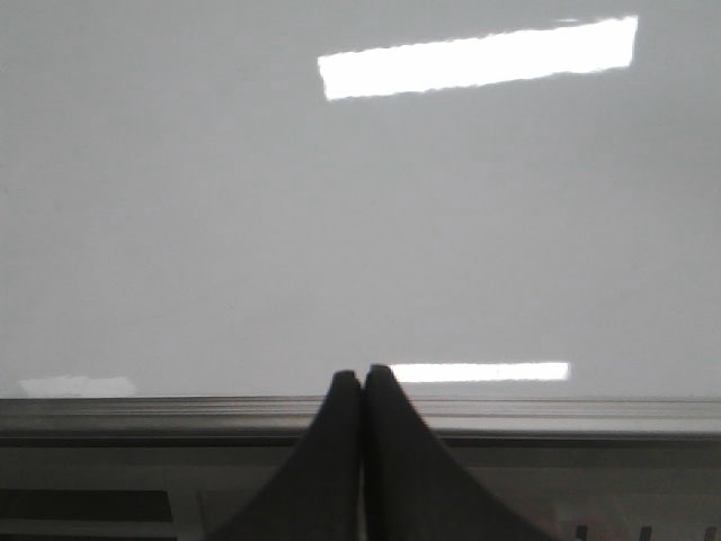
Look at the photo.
the surface at [116, 426] depth estimate (cm): 31.1
range to the surface at [23, 374] (cm): 32.6
the surface at [21, 361] observed depth (cm): 32.8
camera-to-surface at [50, 333] distance (cm): 33.0
farther item, the surface at [692, 309] vs the surface at [205, 513]: surface at [205, 513]
the surface at [483, 165] observed depth (cm): 32.3
